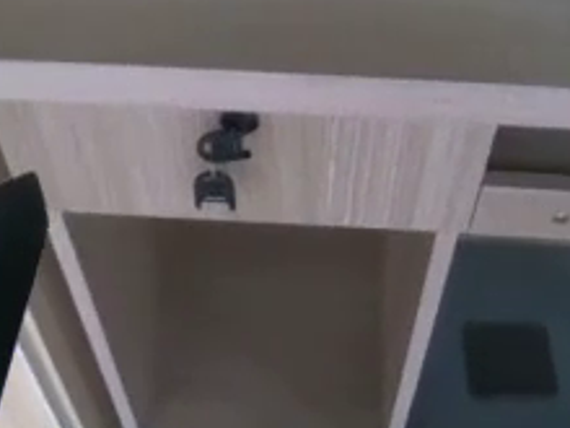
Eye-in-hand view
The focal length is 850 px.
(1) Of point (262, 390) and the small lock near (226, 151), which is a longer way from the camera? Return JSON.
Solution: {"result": "point (262, 390)"}
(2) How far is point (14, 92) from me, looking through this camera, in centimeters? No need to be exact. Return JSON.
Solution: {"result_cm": 47}
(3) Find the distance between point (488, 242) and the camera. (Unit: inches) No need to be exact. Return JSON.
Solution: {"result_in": 50}
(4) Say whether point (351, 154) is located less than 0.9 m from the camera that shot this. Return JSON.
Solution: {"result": true}
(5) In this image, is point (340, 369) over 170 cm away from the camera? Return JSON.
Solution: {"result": false}
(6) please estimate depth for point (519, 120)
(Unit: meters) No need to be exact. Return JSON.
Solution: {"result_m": 0.47}
